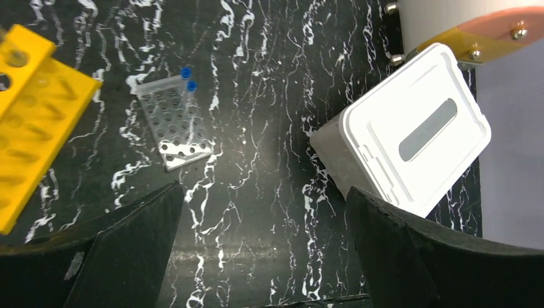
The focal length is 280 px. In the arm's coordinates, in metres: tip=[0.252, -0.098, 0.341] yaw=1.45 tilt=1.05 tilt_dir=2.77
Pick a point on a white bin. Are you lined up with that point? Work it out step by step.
White bin: at (403, 141)
Where the gripper would land if it went straight down: (185, 191)
Gap right in the picture ≈ 0.299 m
Gap up in the picture ≈ 0.075 m
Picture right, in the arm's axes = (cos(yaw), sin(yaw)) = (cos(1.45), sin(1.45)) = (0.121, 0.993)
Picture up, in the arm's axes = (-sin(yaw), cos(yaw)) = (-0.993, 0.121)
Move = gap right × picture right + gap up × picture up = 0.299 × (0.121, 0.993) + 0.075 × (-0.993, 0.121) = (-0.038, 0.306) m
Goal = tip + move = (0.252, -0.098) + (-0.038, 0.306) = (0.214, 0.208) m
Distance to move = √((-0.038)² + 0.306²) = 0.308 m
Lined up (within 0.02 m)? 0.308 ≥ 0.02, so no
